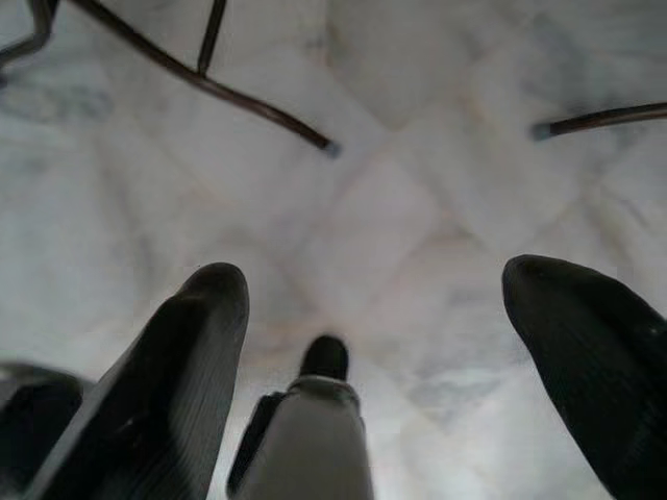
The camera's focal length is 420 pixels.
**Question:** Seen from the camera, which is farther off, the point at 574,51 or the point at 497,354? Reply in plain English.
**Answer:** The farther one is the point at 574,51.

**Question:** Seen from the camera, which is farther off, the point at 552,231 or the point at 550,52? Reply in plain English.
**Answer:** The farther one is the point at 550,52.

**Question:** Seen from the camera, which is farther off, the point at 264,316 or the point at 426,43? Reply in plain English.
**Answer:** The farther one is the point at 426,43.

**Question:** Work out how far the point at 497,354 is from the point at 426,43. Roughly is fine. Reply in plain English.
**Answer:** 23 inches or so.

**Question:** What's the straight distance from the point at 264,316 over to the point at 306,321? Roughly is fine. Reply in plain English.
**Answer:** Straight line: 3 inches.

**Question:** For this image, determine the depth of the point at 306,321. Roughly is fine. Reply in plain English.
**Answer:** The depth is 26 inches.

